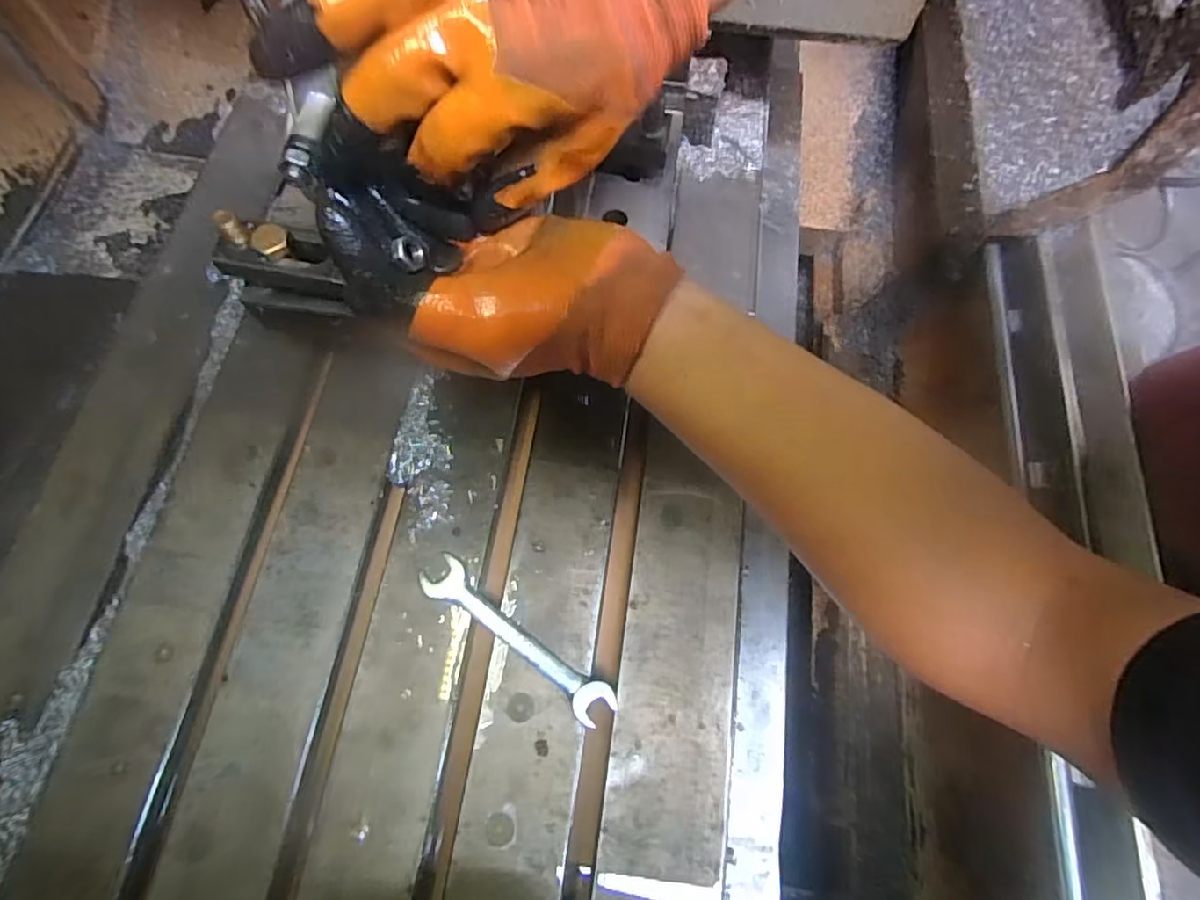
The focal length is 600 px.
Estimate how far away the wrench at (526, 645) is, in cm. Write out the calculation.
Opposite edges: (419, 574), (597, 722)
Actual span across the line of sight ≈ 17.9 cm
Span in the image = √((597 − 419)² + (722 − 574)²) = 231 px
Depth = focal length × actual span / span in the image = 600 × 17.9 / 231 = 46.5 cm
